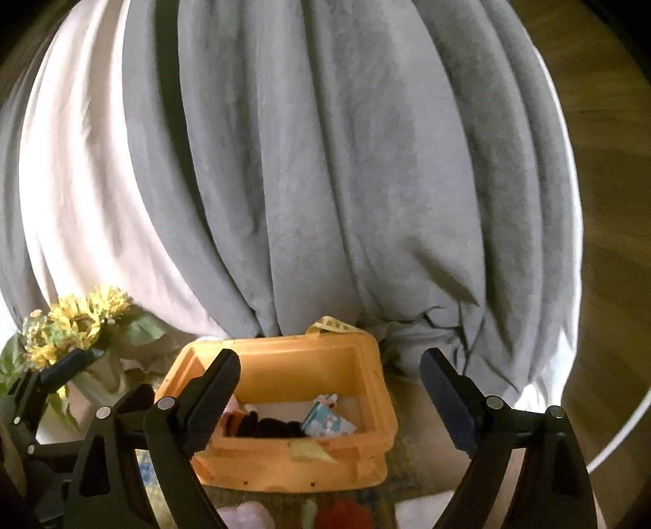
d(the black plush seen at x=269, y=427, the light blue printed pouch seen at x=326, y=423):
3.2 inches.
d(the surface at x=454, y=121, the surface at x=365, y=265):
10.6 inches.
d(the surface at x=178, y=281, the surface at x=488, y=317):
22.5 inches.
d(the surface at x=514, y=157, the surface at x=299, y=443):
13.6 inches.
distance from camera to the light blue printed pouch seen at x=326, y=423:
12.0 inches.
